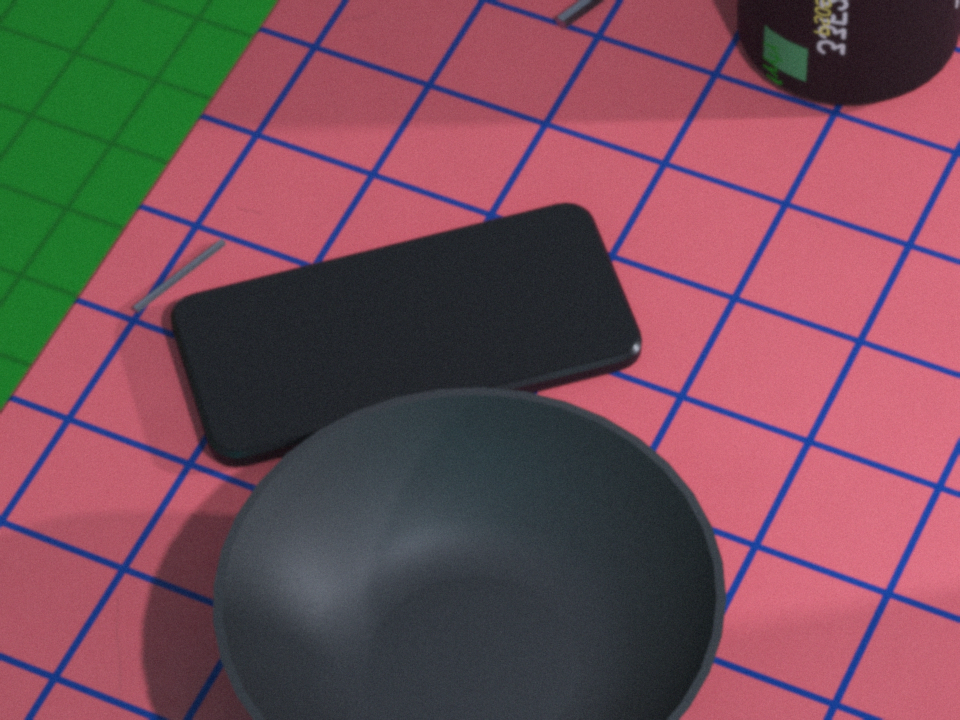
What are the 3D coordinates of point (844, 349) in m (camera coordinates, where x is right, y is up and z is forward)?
(0.122, 0.004, 1.241)

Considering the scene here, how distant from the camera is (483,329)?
1.240 metres

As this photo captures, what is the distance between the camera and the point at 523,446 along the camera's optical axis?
1.183 metres

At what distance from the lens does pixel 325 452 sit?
117.2 cm

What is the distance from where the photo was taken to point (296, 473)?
3.827 feet

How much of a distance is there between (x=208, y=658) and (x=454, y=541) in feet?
0.287

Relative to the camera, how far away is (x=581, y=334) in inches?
48.72

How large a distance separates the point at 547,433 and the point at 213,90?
50.11 inches

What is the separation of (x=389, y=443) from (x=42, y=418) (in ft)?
0.420

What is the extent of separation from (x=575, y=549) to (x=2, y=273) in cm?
120.3

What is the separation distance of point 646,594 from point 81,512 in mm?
190

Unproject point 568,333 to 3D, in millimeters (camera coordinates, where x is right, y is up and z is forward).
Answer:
(30, 9, 1238)

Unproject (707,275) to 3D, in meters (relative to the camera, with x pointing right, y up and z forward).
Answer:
(0.078, 0.029, 1.262)

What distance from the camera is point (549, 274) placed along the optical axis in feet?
4.113

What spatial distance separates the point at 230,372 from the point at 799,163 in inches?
8.50

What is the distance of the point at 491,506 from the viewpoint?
3.900 feet

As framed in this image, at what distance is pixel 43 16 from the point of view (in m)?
2.466

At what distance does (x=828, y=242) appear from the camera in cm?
126.9

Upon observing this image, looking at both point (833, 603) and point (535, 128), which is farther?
point (535, 128)
